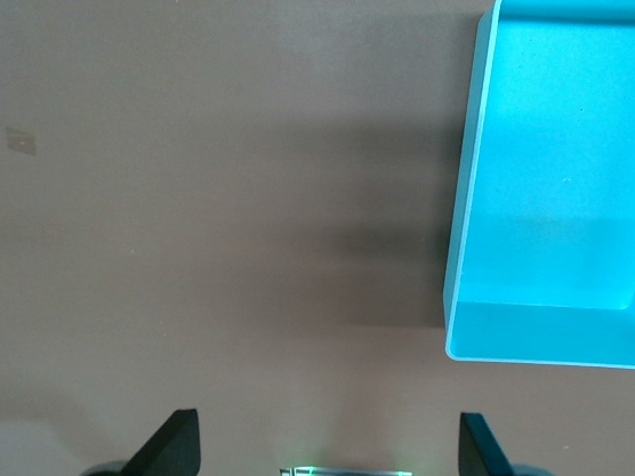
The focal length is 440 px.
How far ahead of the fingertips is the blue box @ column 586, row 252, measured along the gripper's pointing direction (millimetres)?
327 millimetres
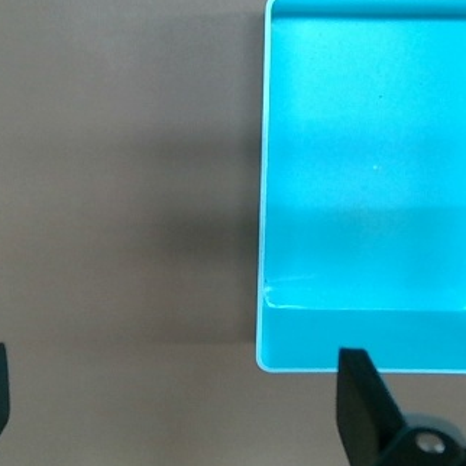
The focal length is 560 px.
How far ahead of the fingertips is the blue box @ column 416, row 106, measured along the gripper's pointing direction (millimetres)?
379 millimetres
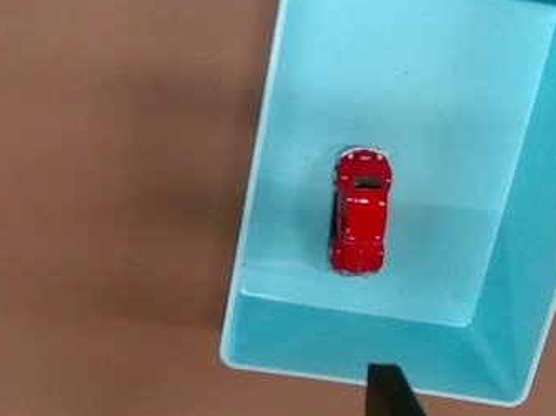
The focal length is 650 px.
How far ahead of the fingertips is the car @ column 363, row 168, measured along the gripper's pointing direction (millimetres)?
356 millimetres
